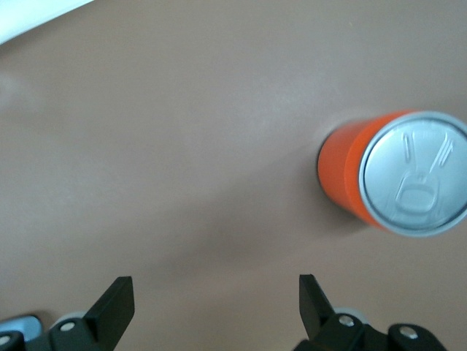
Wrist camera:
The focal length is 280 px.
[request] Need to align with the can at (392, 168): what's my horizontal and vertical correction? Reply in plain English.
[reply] 8.9in to the right and 1.8in up.
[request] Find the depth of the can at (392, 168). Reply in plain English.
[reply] I'd say 14.9in.
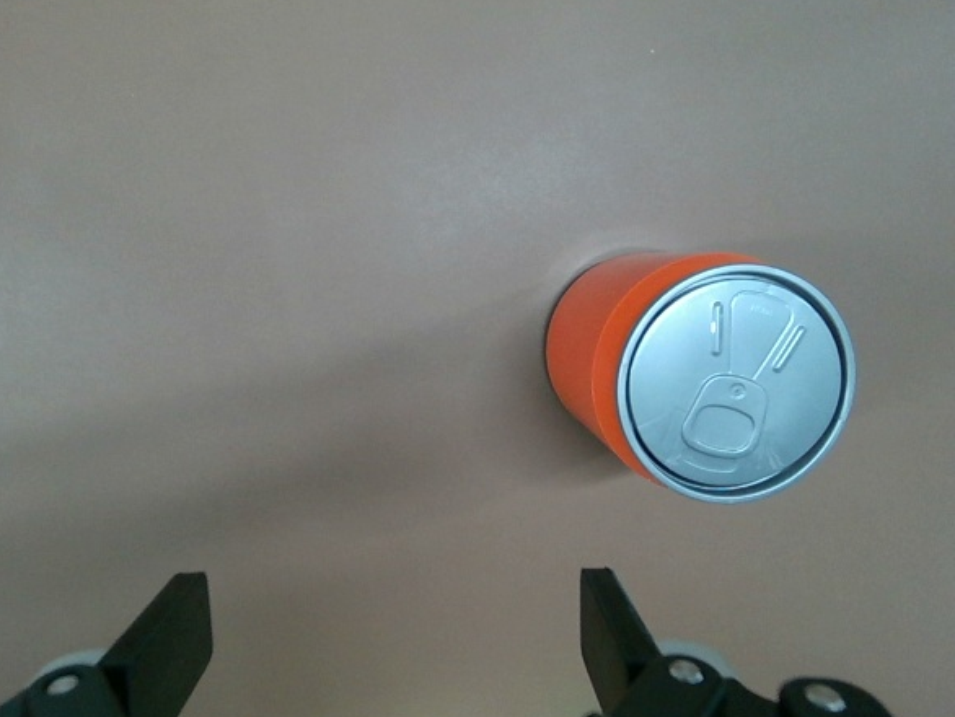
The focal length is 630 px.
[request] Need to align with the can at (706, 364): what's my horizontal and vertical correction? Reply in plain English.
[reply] 7.7in to the right and 0.8in up.
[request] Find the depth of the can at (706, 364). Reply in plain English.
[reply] I'd say 16.8in.
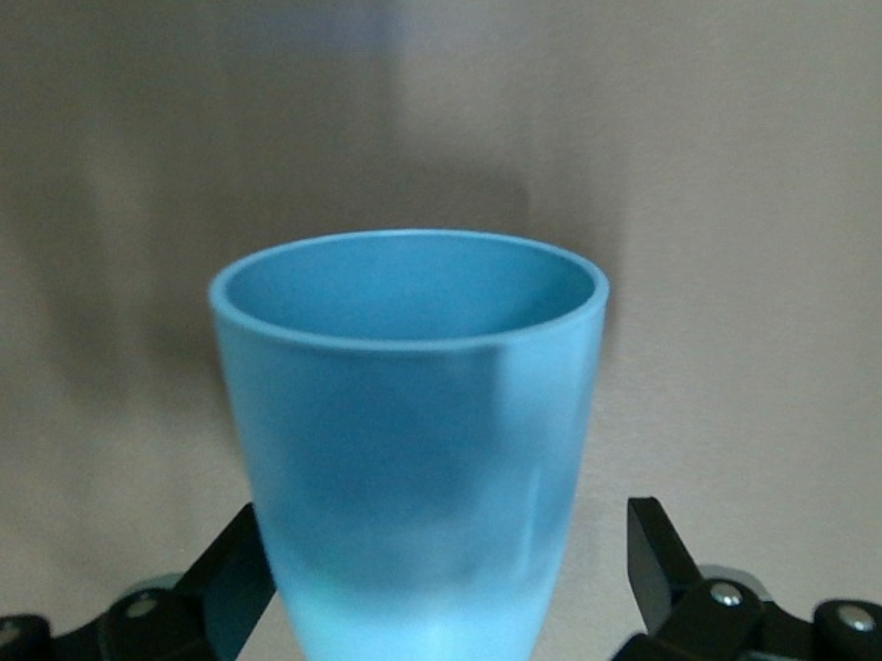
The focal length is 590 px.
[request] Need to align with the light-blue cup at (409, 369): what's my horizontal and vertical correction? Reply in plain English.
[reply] 0.1in to the left and 2.2in up.
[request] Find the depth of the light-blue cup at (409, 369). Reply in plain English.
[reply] I'd say 3.9in.
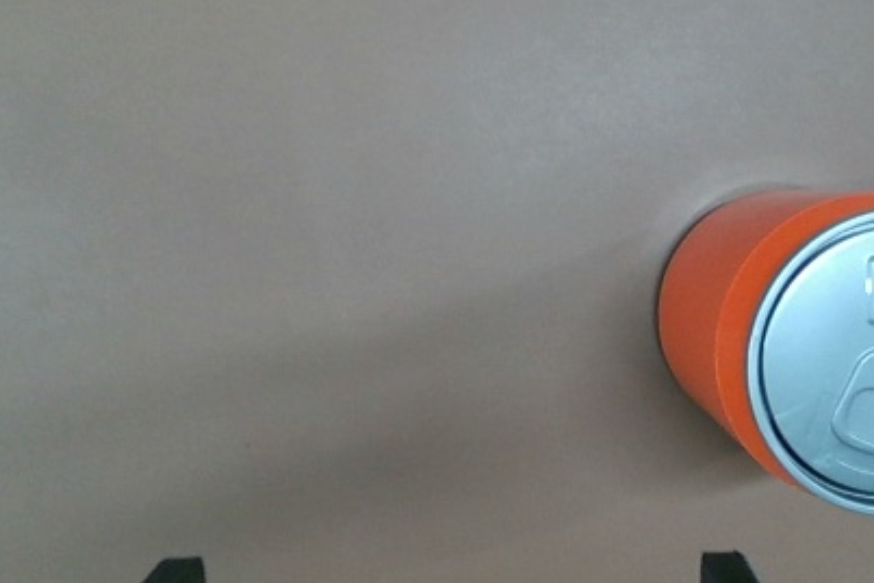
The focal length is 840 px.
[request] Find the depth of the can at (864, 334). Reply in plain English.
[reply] I'd say 17.4in.
